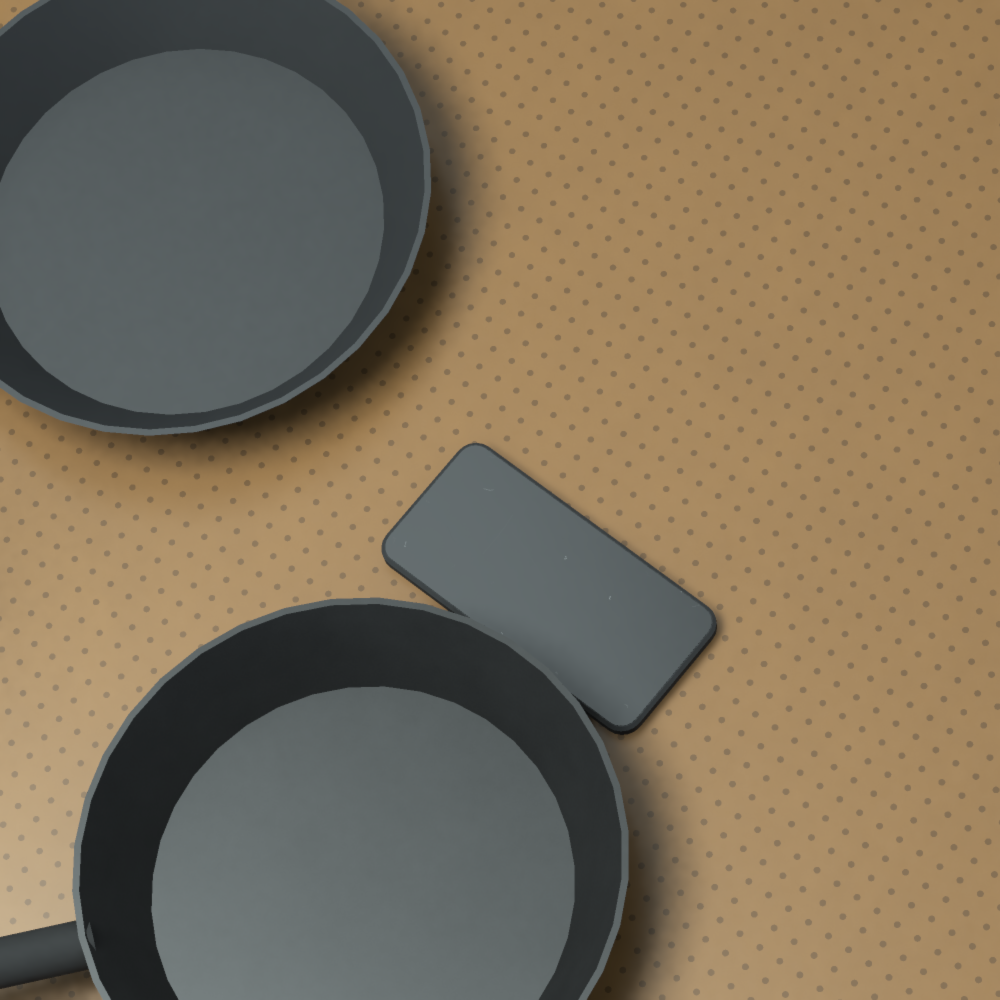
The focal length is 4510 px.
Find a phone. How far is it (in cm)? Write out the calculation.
Pixel: (550, 585)
Edge pixels: (423, 493), (676, 682)
Span in pixels = sqrt((676 - 423)**2 + (682 - 493)**2) = 316 px
True span ~ 14.6 cm
Distance = focal length * true span / span in pixels = 4510 * 14.6 / 316 = 208.4 cm
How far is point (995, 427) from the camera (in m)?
2.010
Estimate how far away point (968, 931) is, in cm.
192.7
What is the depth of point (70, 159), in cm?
210.5
